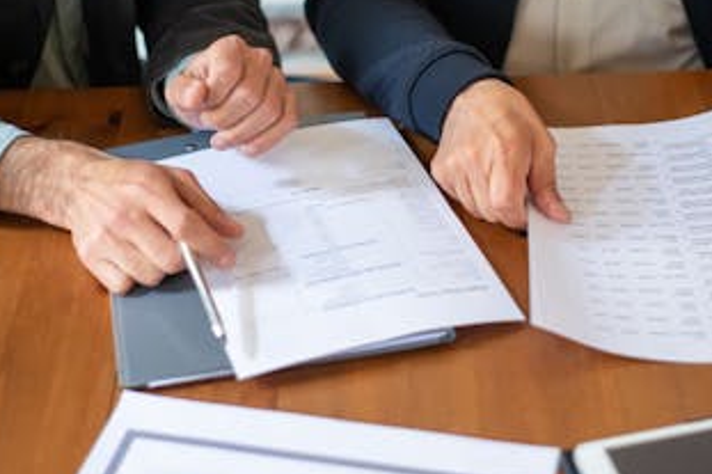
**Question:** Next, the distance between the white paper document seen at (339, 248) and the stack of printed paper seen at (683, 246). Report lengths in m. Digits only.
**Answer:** 0.26

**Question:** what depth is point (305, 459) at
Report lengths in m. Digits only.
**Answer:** 1.07

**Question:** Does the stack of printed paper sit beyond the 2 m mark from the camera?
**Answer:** No

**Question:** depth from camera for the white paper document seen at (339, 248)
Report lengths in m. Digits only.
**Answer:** 1.22

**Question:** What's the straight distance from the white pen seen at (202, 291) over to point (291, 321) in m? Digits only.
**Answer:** 0.07

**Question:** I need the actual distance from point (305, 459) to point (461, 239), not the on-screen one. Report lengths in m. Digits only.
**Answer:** 0.25

